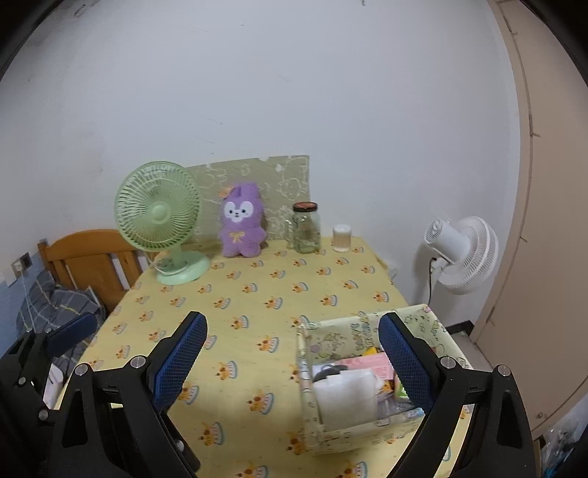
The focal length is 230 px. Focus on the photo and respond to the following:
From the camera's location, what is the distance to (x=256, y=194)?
661 millimetres

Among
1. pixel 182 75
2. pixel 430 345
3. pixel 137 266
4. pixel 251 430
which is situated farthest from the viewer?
pixel 137 266

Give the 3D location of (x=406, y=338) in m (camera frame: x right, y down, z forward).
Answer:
(0.049, 0.037, 0.084)

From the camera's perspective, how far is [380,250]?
811 millimetres

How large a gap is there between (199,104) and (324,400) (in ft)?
2.578

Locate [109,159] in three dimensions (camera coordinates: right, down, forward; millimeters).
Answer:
(-686, -349, 587)

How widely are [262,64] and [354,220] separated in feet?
1.995

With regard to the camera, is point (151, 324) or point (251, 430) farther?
point (151, 324)

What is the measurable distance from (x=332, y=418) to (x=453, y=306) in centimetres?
115.1

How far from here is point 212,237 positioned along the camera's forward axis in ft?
2.491

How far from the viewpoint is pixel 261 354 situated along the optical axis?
35.0 centimetres

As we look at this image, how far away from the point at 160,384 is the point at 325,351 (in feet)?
0.883

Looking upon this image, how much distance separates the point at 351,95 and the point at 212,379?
802 mm

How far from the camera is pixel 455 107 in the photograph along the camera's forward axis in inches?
21.97

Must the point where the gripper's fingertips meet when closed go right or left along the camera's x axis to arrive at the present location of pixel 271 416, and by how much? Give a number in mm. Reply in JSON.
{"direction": "left", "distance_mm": 29}

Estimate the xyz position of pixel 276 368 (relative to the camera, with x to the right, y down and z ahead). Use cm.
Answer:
(-2.4, 18.3, 32.5)

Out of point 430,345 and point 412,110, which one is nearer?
point 430,345

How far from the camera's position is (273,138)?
62.8cm

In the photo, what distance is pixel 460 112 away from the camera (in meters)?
0.564

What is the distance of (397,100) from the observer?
56.9 centimetres

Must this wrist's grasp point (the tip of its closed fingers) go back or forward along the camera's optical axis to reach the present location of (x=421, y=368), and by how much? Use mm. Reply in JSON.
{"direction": "back", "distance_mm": 64}

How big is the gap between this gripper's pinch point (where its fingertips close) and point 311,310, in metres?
0.330

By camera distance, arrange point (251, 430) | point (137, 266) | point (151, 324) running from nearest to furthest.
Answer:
point (251, 430), point (151, 324), point (137, 266)

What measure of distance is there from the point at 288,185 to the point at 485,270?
693mm

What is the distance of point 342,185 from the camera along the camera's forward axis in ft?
2.301

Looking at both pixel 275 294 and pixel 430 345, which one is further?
pixel 275 294

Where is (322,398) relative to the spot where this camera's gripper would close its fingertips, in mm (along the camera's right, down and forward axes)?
(31, 121, 77)
